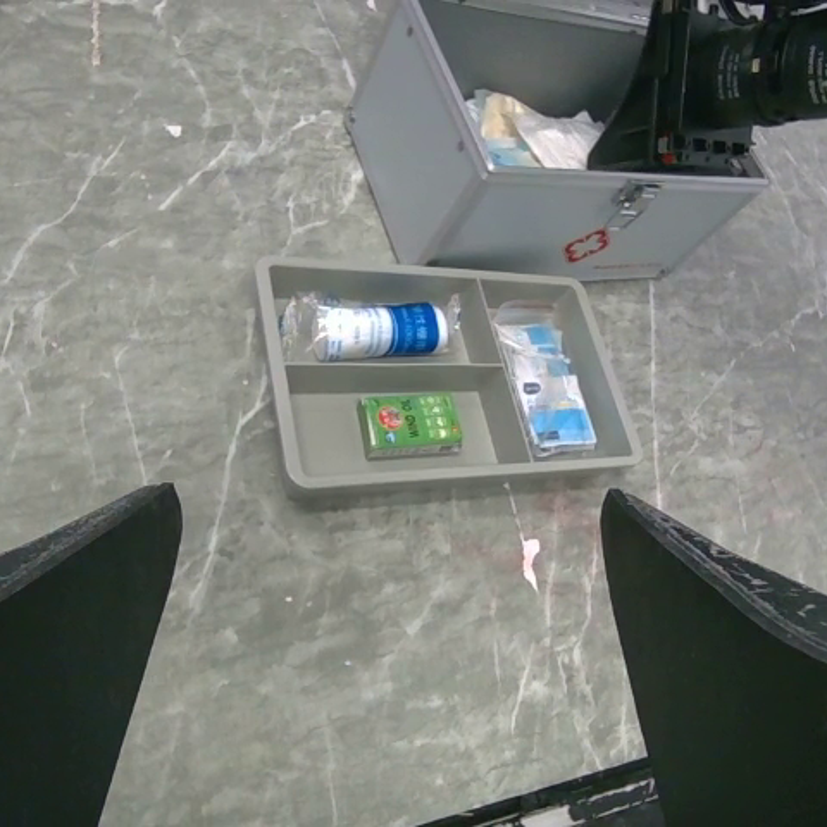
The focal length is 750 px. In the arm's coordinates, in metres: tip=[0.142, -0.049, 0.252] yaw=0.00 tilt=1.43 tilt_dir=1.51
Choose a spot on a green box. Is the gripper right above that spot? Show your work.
Green box: pixel (407, 422)
Where the gripper would land: (185, 696)
Gap right in the picture ~ 0.096 m
Gap up in the picture ~ 0.156 m
Picture right, in the arm's axes = (cos(yaw), sin(yaw)) = (cos(0.00), sin(0.00)) = (1.000, 0.000)
Picture up, in the arm's axes = (-sin(yaw), cos(yaw)) = (0.000, 1.000)
Move = gap right * picture right + gap up * picture up = 0.096 * (1.000, 0.000) + 0.156 * (0.000, 1.000) = (0.096, 0.156) m
Goal = tip + move = (0.142, -0.049) + (0.096, 0.156) = (0.238, 0.107) m
Distance to move = sqrt(0.096**2 + 0.156**2) = 0.183 m
Lined up (within 0.02 m)? 0.183 >= 0.02, so no
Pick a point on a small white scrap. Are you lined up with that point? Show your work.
Small white scrap: pixel (529, 543)
Where the gripper would land: (185, 696)
Gap right in the picture ~ 0.189 m
Gap up in the picture ~ 0.105 m
Picture right, in the arm's axes = (cos(yaw), sin(yaw)) = (cos(0.00), sin(0.00)) = (1.000, 0.000)
Picture up, in the arm's axes = (-sin(yaw), cos(yaw)) = (0.000, 1.000)
Move = gap right * picture right + gap up * picture up = 0.189 * (1.000, 0.000) + 0.105 * (0.000, 1.000) = (0.189, 0.105) m
Goal = tip + move = (0.142, -0.049) + (0.189, 0.105) = (0.331, 0.056) m
Distance to move = sqrt(0.189**2 + 0.105**2) = 0.216 m
Lined up (within 0.02 m)? 0.216 >= 0.02, so no
